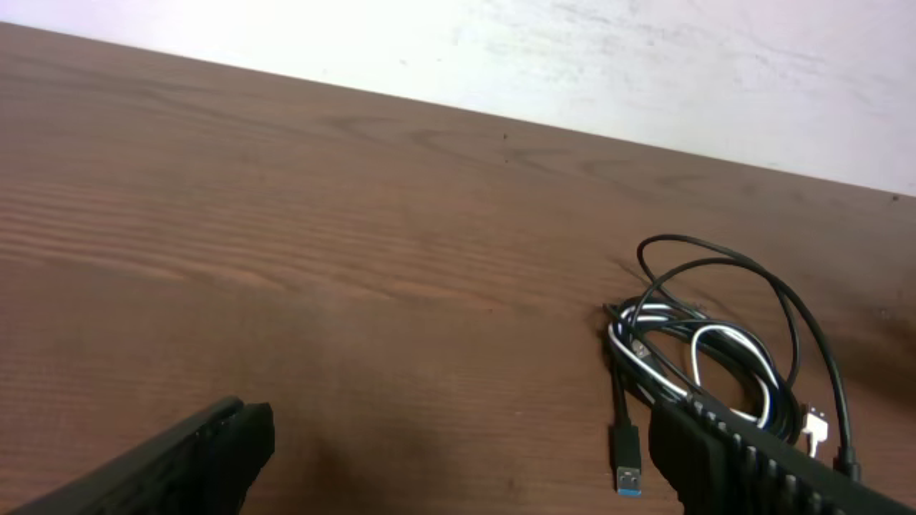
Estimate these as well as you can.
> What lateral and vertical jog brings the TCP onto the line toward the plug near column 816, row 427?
Shift 24.3 cm right and 17.0 cm down.
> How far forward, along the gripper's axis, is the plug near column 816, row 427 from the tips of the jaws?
16.2 cm from the fingertips.
